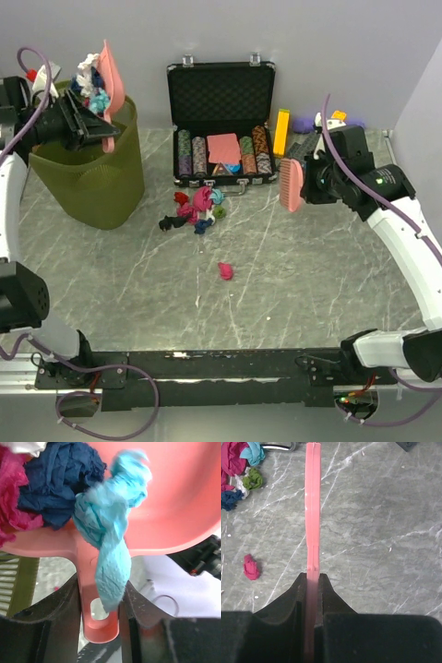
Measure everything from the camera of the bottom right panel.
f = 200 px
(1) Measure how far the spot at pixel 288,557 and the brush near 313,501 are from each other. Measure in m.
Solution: 0.296
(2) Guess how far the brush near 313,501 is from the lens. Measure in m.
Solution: 0.127
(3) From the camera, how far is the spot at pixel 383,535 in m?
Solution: 0.390
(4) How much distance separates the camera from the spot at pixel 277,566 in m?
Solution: 0.413
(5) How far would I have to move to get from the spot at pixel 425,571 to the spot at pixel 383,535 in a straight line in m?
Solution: 0.106
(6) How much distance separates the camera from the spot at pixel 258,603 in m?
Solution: 0.424
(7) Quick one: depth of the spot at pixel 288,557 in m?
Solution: 0.409
